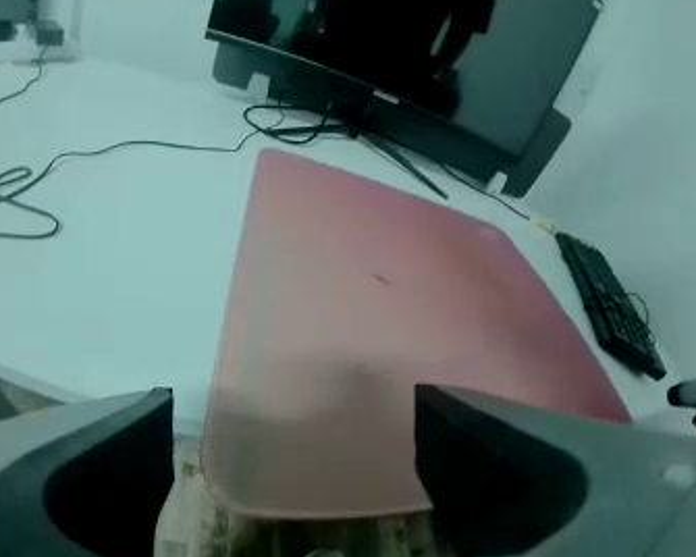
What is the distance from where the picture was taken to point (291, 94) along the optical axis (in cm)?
53.4

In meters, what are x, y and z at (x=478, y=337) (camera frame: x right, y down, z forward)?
(0.121, 0.056, 0.287)

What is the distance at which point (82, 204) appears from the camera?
18.9cm

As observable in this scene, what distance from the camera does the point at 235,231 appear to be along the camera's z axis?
248 mm

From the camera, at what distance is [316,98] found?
21.51 inches

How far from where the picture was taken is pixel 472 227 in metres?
0.495

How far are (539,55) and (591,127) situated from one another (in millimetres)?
512

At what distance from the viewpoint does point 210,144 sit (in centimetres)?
34.2

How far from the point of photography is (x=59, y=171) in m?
0.198

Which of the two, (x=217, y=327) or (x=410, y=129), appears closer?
(x=217, y=327)

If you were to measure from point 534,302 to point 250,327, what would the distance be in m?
0.373

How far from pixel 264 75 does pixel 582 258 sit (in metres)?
0.748

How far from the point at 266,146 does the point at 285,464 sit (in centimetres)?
38.5

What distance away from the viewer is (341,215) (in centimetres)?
33.9

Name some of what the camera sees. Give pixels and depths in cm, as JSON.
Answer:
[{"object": "curved monitor", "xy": [408, 1], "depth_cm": 36.9}]

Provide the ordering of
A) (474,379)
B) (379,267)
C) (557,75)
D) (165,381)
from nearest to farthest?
(165,381)
(474,379)
(379,267)
(557,75)

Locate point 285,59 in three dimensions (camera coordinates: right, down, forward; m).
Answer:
(-0.092, -0.342, 0.412)

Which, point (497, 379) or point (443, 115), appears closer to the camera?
point (497, 379)
